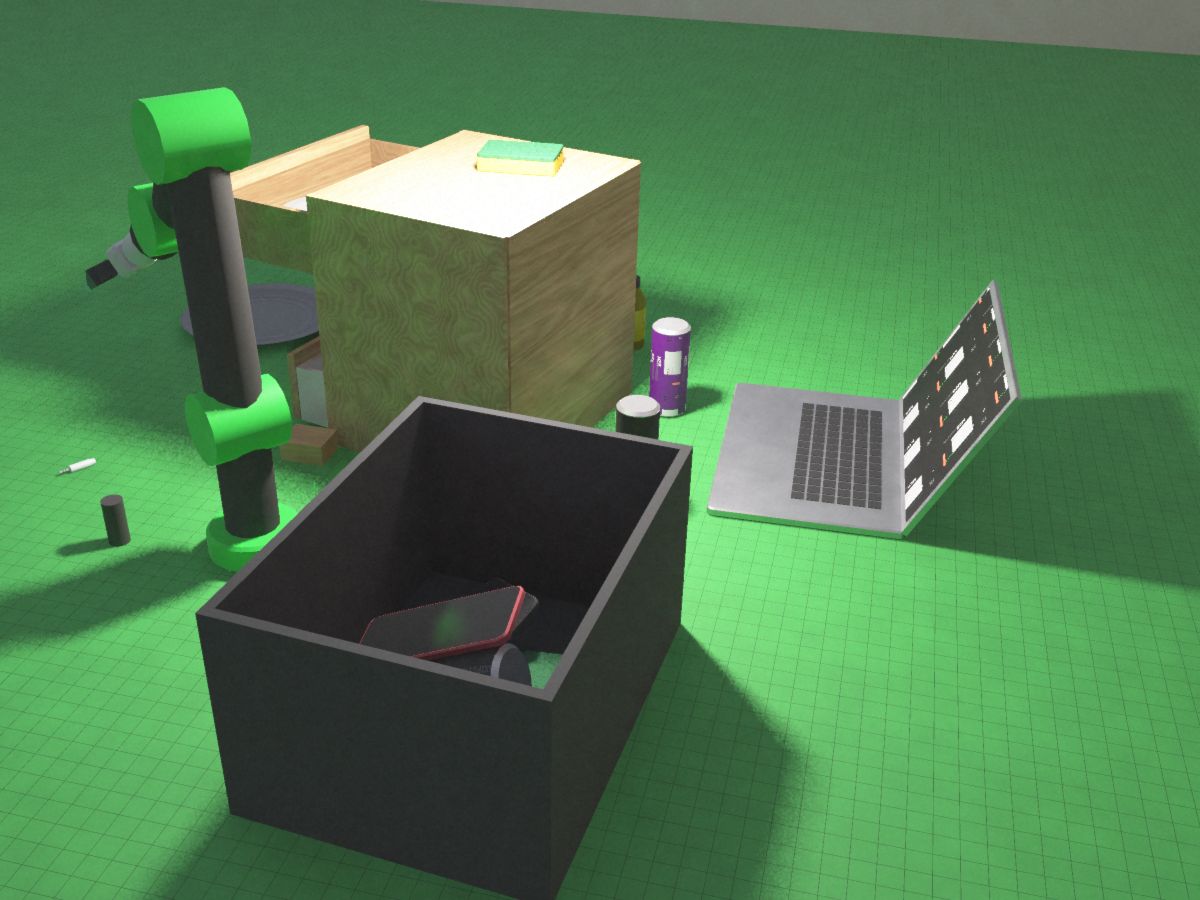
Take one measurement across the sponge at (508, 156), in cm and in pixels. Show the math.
Physical span ≈ 10.9 cm
Edges: (477, 155), (562, 160)
Span in the image = √((562 - 477)² + (160 - 155)²) = 85 px
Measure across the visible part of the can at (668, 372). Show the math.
Physical span ≈ 14.1 cm
Edges: (666, 417), (672, 318)
Span in the image = √((672 - 666)² + (417 - 318)²) = 99 px
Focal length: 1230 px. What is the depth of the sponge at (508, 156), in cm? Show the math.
Depth = focal length · physical span / span in the image = 1230 · 10.9 / 85 = 157.7 cm
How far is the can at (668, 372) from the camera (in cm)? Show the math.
Depth = focal length · physical span / span in the image = 1230 · 14.1 / 99 = 175.2 cm
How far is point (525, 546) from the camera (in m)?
1.33
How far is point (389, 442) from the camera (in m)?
1.23
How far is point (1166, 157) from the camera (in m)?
2.93
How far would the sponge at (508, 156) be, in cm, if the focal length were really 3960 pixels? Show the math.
Depth = focal length · physical span / span in the image = 3960 · 10.9 / 85 = 507.8 cm
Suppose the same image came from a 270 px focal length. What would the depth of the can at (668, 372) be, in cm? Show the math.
Depth = focal length · physical span / span in the image = 270 · 14.1 / 99 = 38.5 cm
